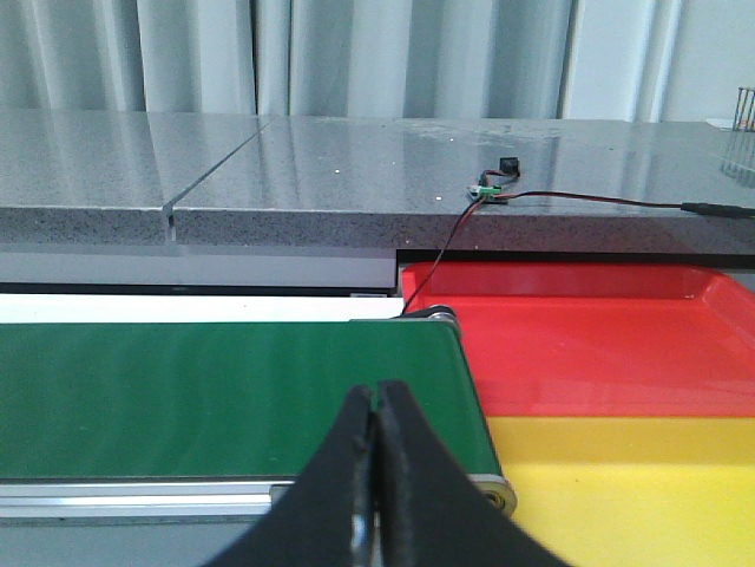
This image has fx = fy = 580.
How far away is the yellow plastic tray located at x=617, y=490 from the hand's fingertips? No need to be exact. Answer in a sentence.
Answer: Measured from the fingertips, the yellow plastic tray located at x=617, y=490 is 30 centimetres away.
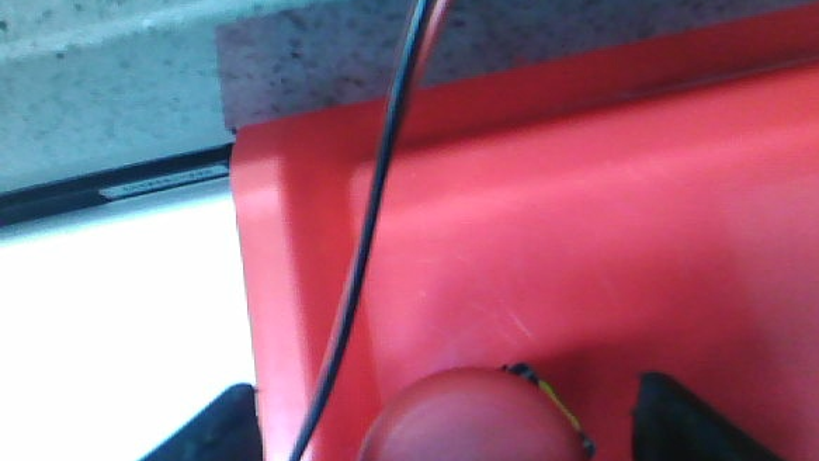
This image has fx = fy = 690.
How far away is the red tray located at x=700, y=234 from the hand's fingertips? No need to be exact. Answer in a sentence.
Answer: Measured from the fingertips, the red tray located at x=700, y=234 is 11 centimetres away.
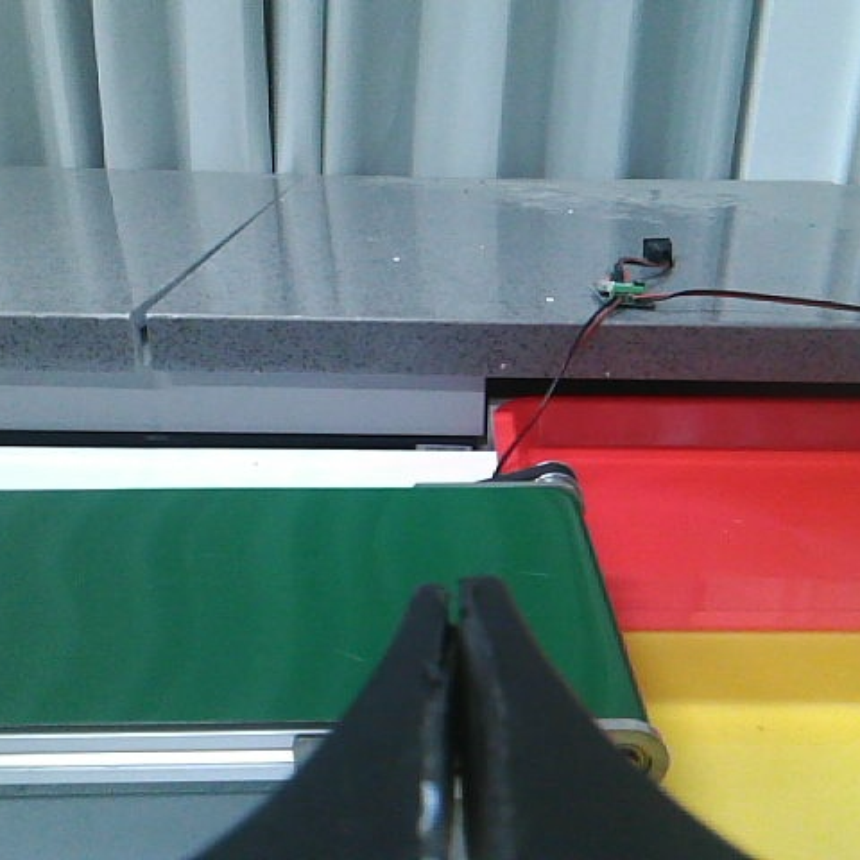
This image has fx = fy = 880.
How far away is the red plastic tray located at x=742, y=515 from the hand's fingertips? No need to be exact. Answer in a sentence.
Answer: Measured from the fingertips, the red plastic tray located at x=742, y=515 is 44 centimetres away.
